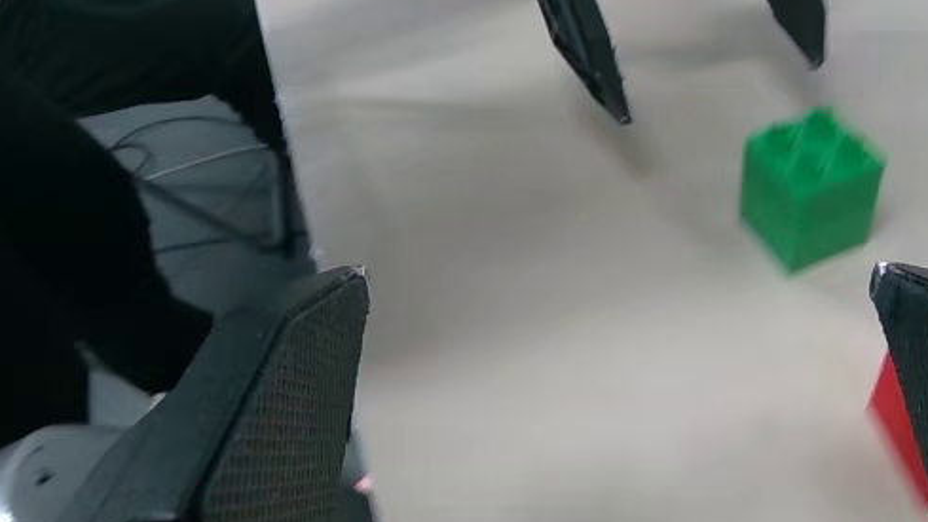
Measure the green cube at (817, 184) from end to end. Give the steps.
True span ≈ 4.7 cm
Endpoints: (742, 215), (881, 159)
Span in pixels = sqrt((881 - 742)^2 + (215 - 159)^2) = 150 px
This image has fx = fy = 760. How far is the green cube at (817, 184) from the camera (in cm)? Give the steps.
Depth = focal length * true span / span in pixels = 760 * 4.7 / 150 = 23.8 cm
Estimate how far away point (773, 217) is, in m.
0.23
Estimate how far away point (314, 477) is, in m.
0.08
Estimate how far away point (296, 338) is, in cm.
7.6
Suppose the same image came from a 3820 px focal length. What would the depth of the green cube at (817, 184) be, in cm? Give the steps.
Depth = focal length * true span / span in pixels = 3820 * 4.7 / 150 = 119.7 cm
